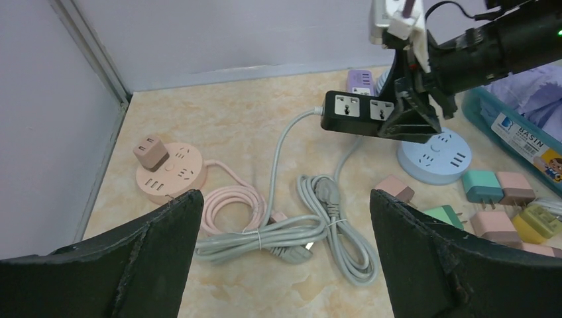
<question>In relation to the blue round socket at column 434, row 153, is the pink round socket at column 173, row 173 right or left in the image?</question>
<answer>Left.</answer>
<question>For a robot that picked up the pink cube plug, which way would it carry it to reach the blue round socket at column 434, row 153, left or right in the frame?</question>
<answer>Right.</answer>
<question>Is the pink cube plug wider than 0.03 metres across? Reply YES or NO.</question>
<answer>YES.</answer>
